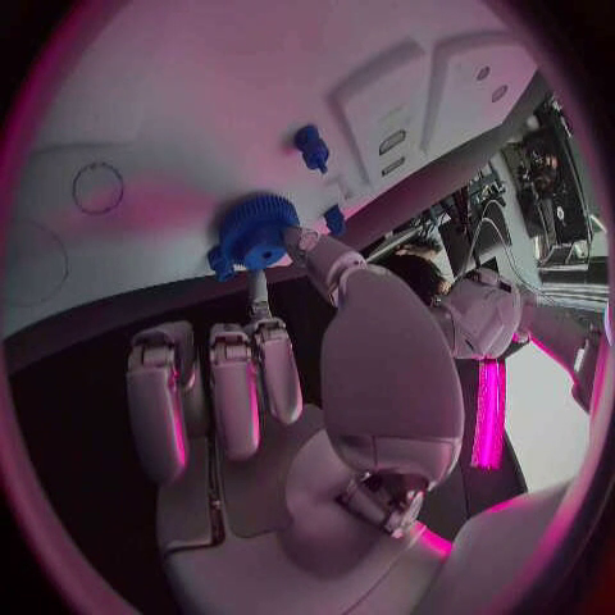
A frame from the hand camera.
| the blue gear at (253, 231) depth from viewpoint | 106 mm. |
| greater camera distance (point (204, 253), point (210, 208)) | Point (204, 253). |
| shallower of point (287, 200) and point (213, 172) | Point (213, 172). |
| real distance the blue gear at (253, 231) to point (272, 124) | 56 mm. |
| Distance (point (210, 208), point (287, 200)) | 55 mm. |
| camera depth of point (241, 244) | 108 mm. |
| spatial distance point (213, 172) to point (241, 244) | 45 mm. |
